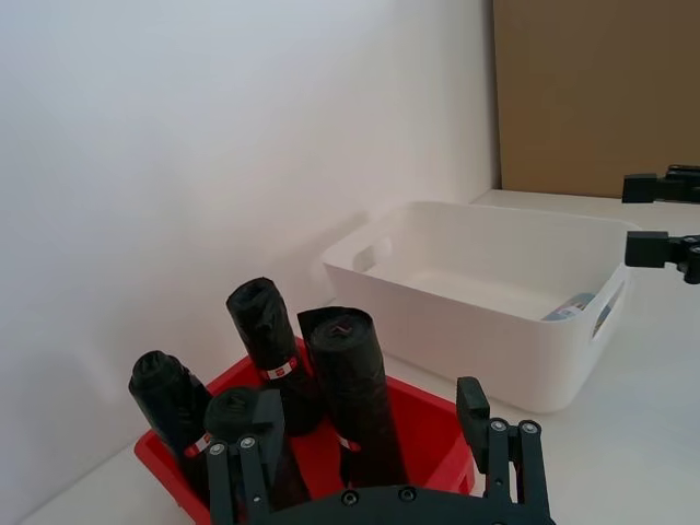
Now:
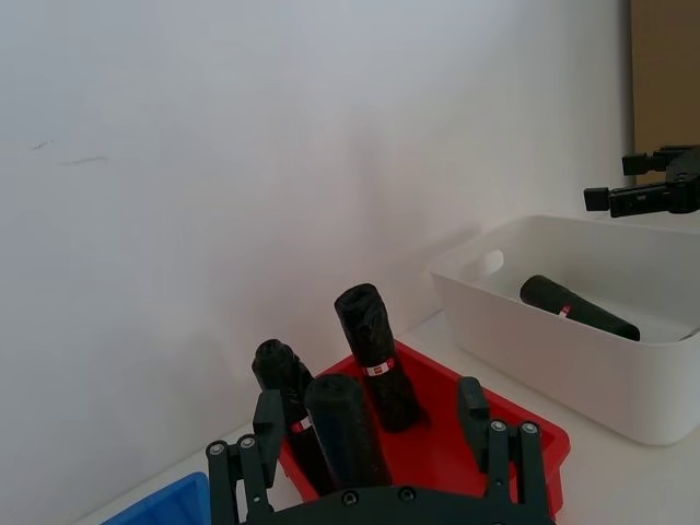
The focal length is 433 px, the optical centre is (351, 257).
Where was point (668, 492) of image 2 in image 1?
[559, 453]
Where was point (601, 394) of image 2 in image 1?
[499, 371]
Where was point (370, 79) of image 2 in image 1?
[250, 52]
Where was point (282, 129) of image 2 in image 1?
[149, 102]
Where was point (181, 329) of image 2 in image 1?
[22, 350]
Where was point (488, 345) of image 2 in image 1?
[387, 333]
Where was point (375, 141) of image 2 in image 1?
[259, 122]
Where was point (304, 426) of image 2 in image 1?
[200, 448]
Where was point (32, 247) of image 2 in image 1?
out of view
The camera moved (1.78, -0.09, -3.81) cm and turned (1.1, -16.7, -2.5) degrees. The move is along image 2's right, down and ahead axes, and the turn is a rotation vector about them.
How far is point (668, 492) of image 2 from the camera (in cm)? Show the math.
In image 1: (559, 453)
Lens distortion: small
With the camera's turn undone = (559, 453) rotated by (-1.1, 16.7, 2.5) degrees = (737, 521)
Disparity in x = 737 - 668 = 69 px
Pixels from centre = 737 - 351 = 386 px
Depth = (focal length × move right - pixels from centre × move ahead) / disparity = (433 × 1.78 - 386 × (-3.81)) / 69 = (770.74 - (-1470.66)) / 69 = 2241.4 / 69 = 32.5 cm
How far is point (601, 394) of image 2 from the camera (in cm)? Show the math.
In image 1: (499, 371)
Lens distortion: small
With the camera's turn undone = (499, 371) rotated by (-1.1, 16.7, 2.5) degrees = (655, 410)
Disparity in x = 655 - 601 = 54 px
Pixels from centre = 655 - 351 = 304 px
Depth = (focal length × move right - pixels from centre × move ahead) / disparity = (433 × 1.78 - 304 × (-3.81)) / 54 = (770.74 - (-1158.24)) / 54 = 1928.98 / 54 = 35.7 cm
